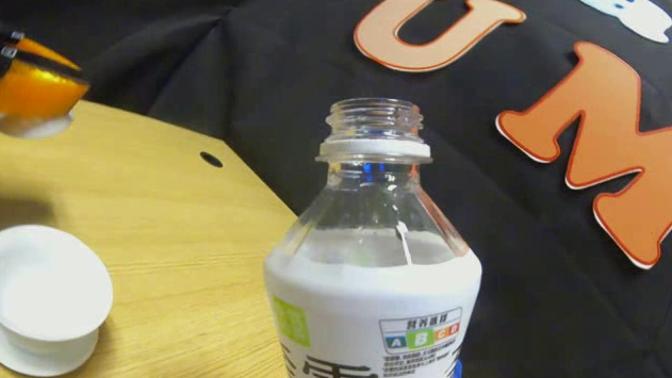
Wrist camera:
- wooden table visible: yes
